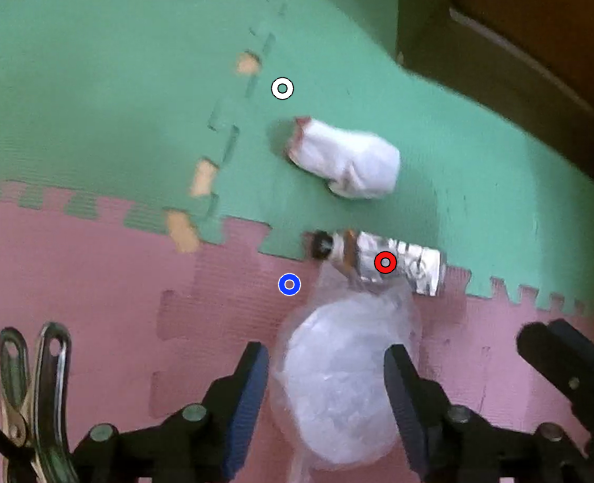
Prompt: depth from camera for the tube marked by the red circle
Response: It's about 23.4 cm away.

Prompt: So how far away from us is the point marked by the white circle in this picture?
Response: Maybe 24.8 cm.

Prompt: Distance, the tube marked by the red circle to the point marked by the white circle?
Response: It comes to 16.4 cm.

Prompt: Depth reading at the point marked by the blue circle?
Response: I'd say 22.2 cm.

